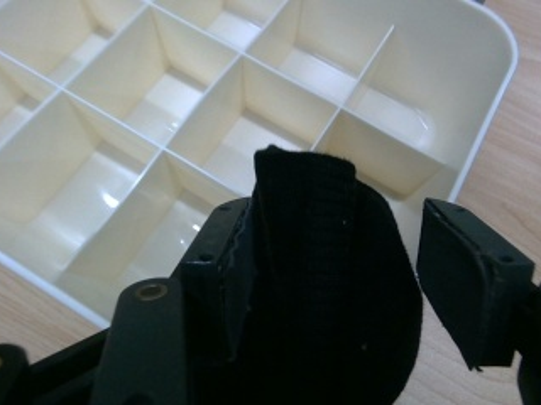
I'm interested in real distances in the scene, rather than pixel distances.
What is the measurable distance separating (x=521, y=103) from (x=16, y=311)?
326mm

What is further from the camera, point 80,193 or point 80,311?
point 80,193

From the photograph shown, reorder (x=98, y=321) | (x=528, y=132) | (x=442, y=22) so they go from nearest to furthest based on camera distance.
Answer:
1. (x=98, y=321)
2. (x=442, y=22)
3. (x=528, y=132)

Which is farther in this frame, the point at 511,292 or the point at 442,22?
the point at 442,22

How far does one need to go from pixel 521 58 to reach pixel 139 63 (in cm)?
26.0

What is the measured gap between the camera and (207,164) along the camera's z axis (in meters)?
0.218

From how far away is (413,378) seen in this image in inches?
7.12

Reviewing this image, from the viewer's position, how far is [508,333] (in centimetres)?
6.5

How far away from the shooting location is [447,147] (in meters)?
0.193

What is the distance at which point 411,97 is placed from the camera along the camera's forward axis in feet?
0.740

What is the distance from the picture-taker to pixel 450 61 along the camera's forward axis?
189mm

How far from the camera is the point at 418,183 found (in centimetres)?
19.0

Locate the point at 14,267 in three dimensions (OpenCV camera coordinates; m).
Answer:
(-0.080, 0.020, 0.122)

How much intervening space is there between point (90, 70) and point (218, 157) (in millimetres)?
76

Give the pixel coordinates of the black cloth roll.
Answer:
[328,279]

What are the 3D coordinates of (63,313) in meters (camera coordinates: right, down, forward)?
(-0.103, 0.055, 0.194)

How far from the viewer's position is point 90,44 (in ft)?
0.803

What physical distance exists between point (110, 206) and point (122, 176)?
18 millimetres
